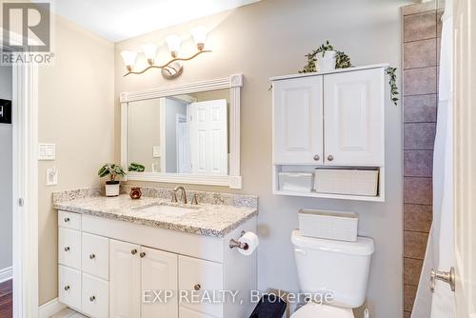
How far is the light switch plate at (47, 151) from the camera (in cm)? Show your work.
Endpoints: (37, 151), (55, 151)
True span ≈ 13.0 cm
Span in the image = 55 - 37 = 18 px
Focal length ≈ 240 px
Depth = focal length * true span / span in the image = 240 * 13.0 / 18 = 173.3 cm
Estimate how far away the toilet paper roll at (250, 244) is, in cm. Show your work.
Endpoints: (248, 231), (248, 255)
True span ≈ 13.4 cm
Span in the image = 255 - 231 = 24 px
Depth = focal length * true span / span in the image = 240 * 13.4 / 24 = 134.0 cm
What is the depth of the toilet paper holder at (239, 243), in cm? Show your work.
Endpoints: (242, 230), (242, 249)
True span ≈ 10.4 cm
Span in the image = 249 - 230 = 19 px
Depth = focal length * true span / span in the image = 240 * 10.4 / 19 = 131.4 cm
